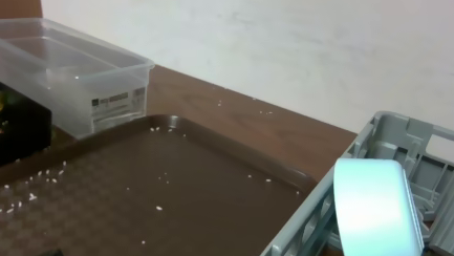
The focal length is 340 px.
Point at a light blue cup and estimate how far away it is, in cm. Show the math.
Pixel: (376, 213)
Opposite edges: (339, 234), (416, 217)
Size in pixels = sqrt((416 - 339)**2 + (234 - 217)**2) = 79 px
Real size ~ 5.4 cm
Distance from the camera = focal length * real size / size in pixels = 340 * 5.4 / 79 = 23.2 cm
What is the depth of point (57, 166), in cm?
40.8
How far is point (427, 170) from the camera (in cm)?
45.5
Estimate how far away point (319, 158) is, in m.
0.519
